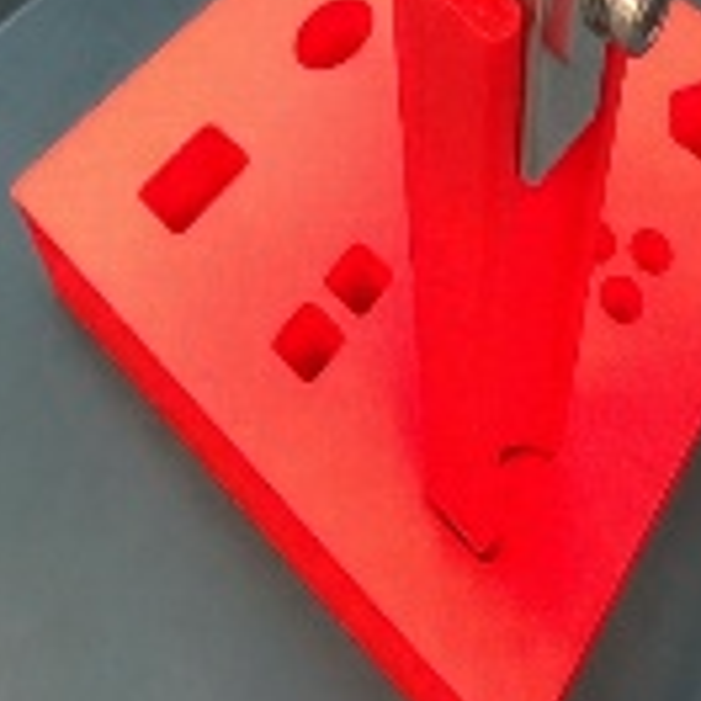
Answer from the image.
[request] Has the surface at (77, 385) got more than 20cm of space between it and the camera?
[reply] yes
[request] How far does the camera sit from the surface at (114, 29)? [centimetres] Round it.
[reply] 41cm
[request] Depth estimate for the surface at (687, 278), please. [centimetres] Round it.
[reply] 27cm
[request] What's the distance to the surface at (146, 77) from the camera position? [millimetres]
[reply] 326mm
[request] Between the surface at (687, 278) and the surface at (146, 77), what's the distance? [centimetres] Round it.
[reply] 21cm
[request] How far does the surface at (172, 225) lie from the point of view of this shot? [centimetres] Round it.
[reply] 32cm
